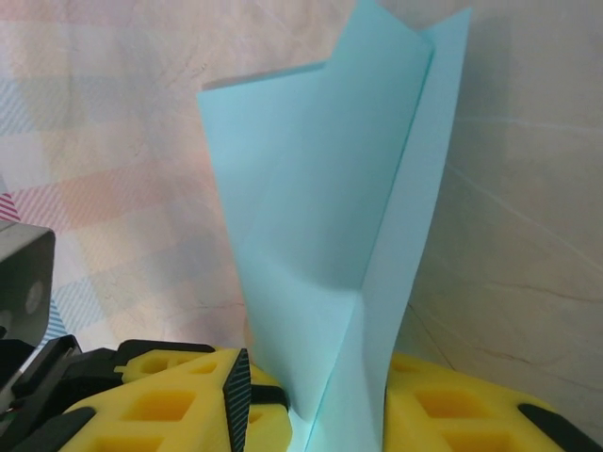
> Which way and how far, horizontally and vertically, to line the fingers up with the paper at (308, 145)?
0.001 m to the right; 0.049 m up
> Question for the scene: gripper goes 0.01 m ahead in its facing direction — is the paper at (308, 145) still beyond it? (yes/no)
yes
